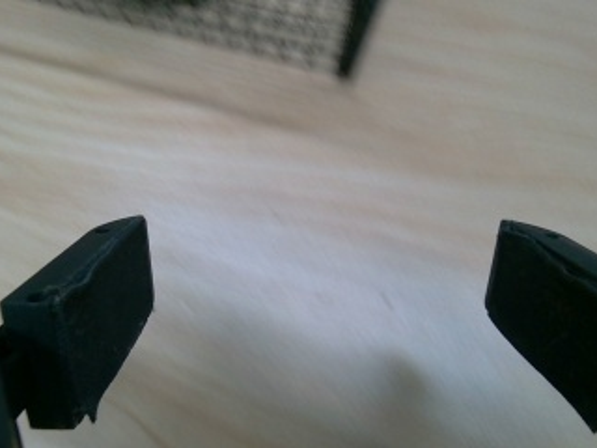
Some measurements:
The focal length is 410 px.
the tabletop @ (316, 280) depth (from camera): 13.3 centimetres.
the point at (247, 366) depth (from camera): 11.8 centimetres.
depth at the point at (312, 273): 13.5 centimetres.
the point at (34, 118) depth from viewpoint: 16.1 centimetres.
the point at (299, 114) vs the point at (176, 312) farther: The point at (299, 114).
the point at (351, 406) ↔ the tabletop @ (316, 280) distance: 3.9 centimetres.
the point at (351, 406) depth estimate: 11.5 centimetres.
